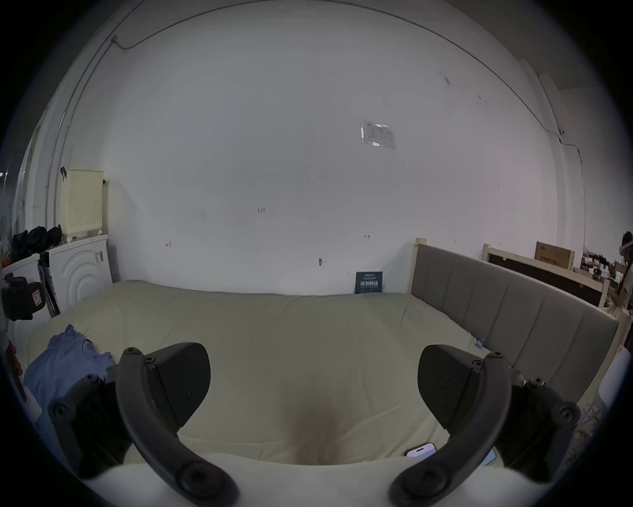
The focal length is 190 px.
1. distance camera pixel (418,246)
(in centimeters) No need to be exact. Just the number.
107
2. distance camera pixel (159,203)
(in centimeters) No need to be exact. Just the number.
95
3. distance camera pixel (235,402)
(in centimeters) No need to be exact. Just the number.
33
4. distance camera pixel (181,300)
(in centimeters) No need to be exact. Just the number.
80
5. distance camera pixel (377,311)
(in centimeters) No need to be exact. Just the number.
84
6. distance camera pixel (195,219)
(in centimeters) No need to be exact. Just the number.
98
